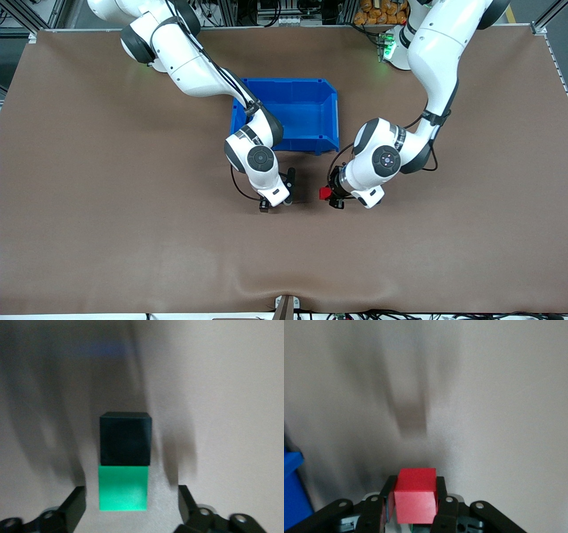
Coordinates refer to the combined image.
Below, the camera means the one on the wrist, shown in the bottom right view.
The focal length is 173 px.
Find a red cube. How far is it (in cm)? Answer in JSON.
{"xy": [414, 496], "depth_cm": 13.6}
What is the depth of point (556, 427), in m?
0.22
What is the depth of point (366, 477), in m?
0.25
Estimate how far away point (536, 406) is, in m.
0.21
